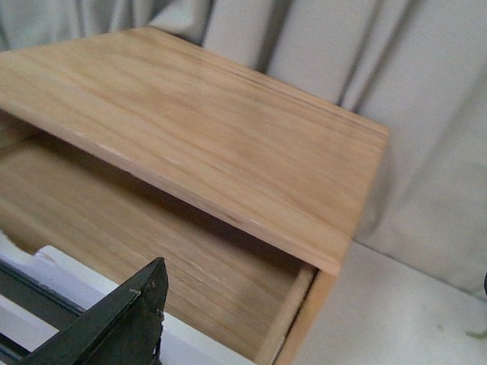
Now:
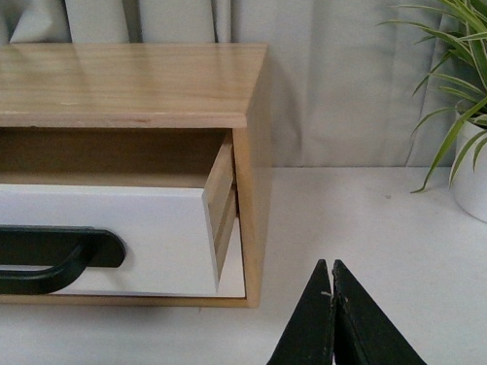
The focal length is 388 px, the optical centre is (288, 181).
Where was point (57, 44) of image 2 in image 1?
[188, 44]
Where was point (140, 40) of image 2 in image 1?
[266, 69]
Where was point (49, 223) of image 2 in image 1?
hidden
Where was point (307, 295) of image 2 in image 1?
on the gripper
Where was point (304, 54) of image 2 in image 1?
[421, 152]
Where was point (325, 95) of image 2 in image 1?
[422, 196]
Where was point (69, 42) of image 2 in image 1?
[200, 45]
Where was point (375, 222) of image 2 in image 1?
[416, 355]
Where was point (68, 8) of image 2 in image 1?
[212, 16]
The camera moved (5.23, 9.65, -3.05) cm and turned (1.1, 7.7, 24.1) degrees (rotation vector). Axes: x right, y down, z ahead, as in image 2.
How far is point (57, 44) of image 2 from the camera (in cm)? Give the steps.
Match in image 1: (188, 44)
Lens distortion: small
With the camera's turn undone = (188, 44) rotated by (-1.1, -7.7, -24.1) degrees = (83, 111)
Shift in y = 111 − 44 = 67 px
Pixels from centre = 111 − 181 = -70 px
Depth = (focal length × move down − pixels from centre × move ahead) ÷ shift = (388 × 9.65 − (-70) × (-3.05)) ÷ 67 = (3744.2 − 213.5) ÷ 67 = 3530.7 ÷ 67 = 52.7 cm
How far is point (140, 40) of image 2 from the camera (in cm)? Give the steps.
Match in image 1: (266, 69)
Lens distortion: small
With the camera's turn undone = (266, 69) rotated by (-1.1, -7.7, -24.1) degrees = (171, 104)
Shift in y = 104 − 40 = 64 px
Pixels from centre = 104 − 181 = -77 px
Depth = (focal length × move down − pixels from centre × move ahead) ÷ shift = (388 × 9.65 − (-77) × (-3.05)) ÷ 64 = (3744.2 − 234.85) ÷ 64 = 3509.35 ÷ 64 = 54.8 cm
